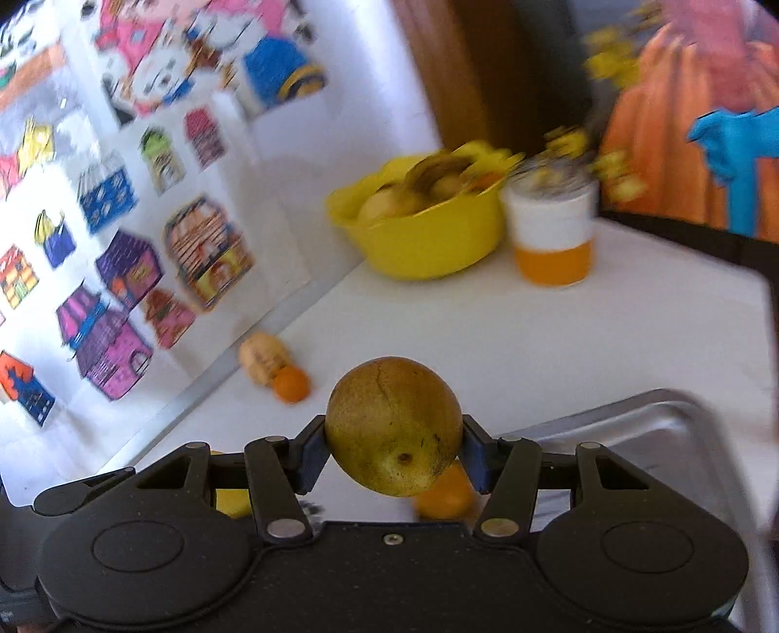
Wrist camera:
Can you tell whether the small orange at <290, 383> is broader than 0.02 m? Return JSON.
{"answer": true}

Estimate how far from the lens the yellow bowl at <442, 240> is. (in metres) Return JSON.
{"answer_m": 0.331}

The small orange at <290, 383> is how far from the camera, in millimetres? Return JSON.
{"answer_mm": 308}

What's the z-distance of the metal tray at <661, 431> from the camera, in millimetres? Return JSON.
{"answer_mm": 176}

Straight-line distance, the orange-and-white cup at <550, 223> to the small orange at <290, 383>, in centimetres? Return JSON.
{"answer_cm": 26.0}

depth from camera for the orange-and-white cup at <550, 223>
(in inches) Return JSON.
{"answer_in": 10.7}

